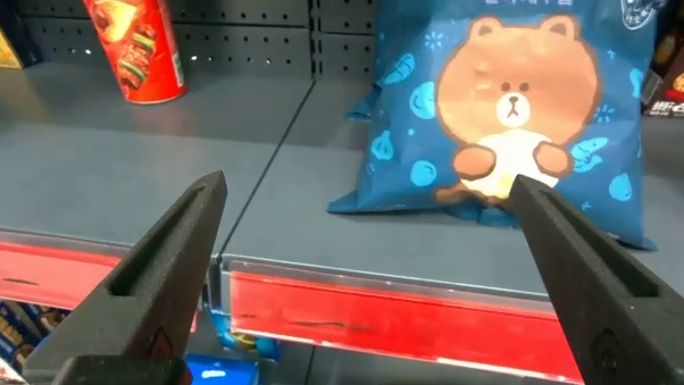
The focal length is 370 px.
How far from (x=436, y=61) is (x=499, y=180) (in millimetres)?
77

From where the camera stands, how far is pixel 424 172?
0.220 m

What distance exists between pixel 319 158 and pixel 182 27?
0.280 m

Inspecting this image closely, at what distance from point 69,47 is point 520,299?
589 mm

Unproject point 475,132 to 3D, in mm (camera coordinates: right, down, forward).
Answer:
(77, -35, 212)

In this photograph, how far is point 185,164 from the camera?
321 millimetres

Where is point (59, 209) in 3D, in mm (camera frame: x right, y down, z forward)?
(-211, 13, 276)

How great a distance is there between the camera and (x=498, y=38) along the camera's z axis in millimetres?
208

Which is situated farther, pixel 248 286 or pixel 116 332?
pixel 248 286

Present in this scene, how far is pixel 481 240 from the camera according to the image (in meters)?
0.242

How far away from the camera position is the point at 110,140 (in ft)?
1.146

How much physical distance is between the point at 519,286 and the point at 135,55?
39.9 cm

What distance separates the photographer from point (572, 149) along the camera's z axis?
0.207 m

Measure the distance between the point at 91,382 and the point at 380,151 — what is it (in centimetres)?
19.8

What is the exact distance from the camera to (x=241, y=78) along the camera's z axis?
17.94 inches

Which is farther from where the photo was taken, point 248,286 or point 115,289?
point 248,286

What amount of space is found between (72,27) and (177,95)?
0.648 feet

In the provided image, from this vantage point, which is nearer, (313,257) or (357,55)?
(313,257)

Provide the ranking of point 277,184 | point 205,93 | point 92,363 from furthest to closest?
1. point 205,93
2. point 277,184
3. point 92,363

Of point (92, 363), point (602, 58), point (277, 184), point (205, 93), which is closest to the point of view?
point (92, 363)

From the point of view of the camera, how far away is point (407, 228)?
25.2 centimetres

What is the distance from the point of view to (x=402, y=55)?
23.1 centimetres

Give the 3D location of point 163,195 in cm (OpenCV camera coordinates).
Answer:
(-13.9, 0.3, 28.8)
